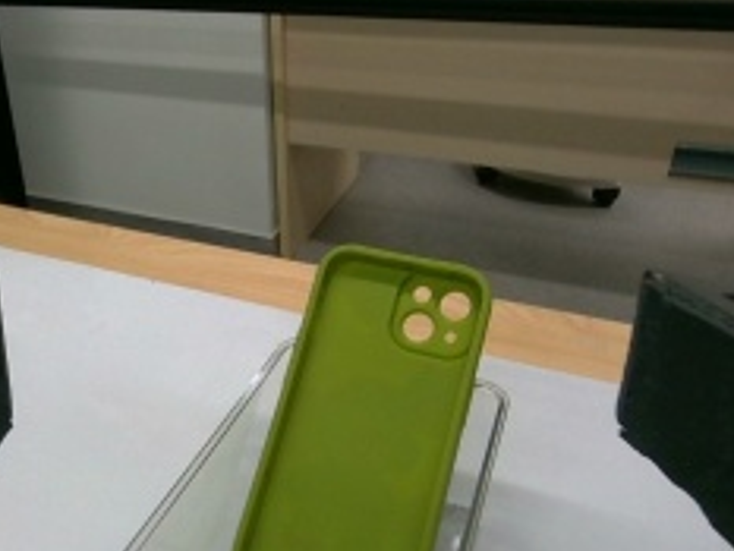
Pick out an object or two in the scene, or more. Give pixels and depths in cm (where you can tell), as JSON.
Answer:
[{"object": "clear tray", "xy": [483, 505]}, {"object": "green phone case", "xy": [363, 445], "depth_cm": 28.7}]

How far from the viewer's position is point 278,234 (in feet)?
5.591

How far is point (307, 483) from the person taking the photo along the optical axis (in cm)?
28.5

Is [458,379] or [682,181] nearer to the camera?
[458,379]

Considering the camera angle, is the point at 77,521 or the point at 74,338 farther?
the point at 74,338

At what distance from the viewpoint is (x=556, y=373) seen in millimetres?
415

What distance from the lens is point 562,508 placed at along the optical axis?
33.1 centimetres

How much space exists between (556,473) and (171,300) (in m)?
0.264

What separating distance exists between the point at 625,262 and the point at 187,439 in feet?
5.300

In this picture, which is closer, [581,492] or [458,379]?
[458,379]

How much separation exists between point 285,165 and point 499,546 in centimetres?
137.6

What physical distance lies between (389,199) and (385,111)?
1.976 feet

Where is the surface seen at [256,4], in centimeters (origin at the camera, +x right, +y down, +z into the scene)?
(-18.0, -44.4, 109.2)

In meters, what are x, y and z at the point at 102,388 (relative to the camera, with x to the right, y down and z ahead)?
(-0.154, 0.067, 0.382)

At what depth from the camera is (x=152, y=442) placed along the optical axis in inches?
13.77

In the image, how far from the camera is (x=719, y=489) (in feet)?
0.284

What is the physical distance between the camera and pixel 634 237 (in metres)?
1.904

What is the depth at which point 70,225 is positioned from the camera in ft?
1.969
